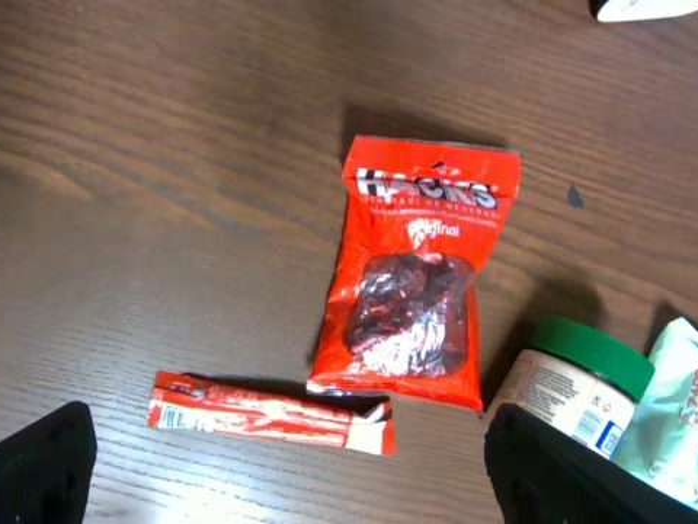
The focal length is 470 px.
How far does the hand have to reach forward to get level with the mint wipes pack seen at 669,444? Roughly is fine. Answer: 0.15 m.
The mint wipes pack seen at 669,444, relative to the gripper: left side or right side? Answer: Right.
